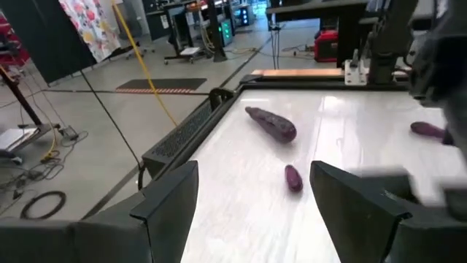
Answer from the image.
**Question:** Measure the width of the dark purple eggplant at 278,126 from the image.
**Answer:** around 3.7 centimetres

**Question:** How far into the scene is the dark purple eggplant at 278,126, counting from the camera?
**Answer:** around 45.8 centimetres

